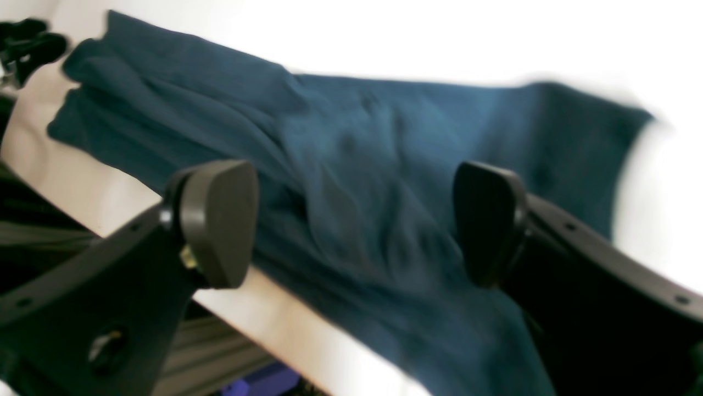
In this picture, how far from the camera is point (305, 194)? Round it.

approximately 27 centimeters

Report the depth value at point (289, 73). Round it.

approximately 31 centimeters

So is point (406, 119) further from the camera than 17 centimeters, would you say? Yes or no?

yes

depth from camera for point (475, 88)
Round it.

approximately 24 centimeters

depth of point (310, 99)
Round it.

approximately 29 centimeters

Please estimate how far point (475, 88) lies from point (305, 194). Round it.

approximately 17 centimeters

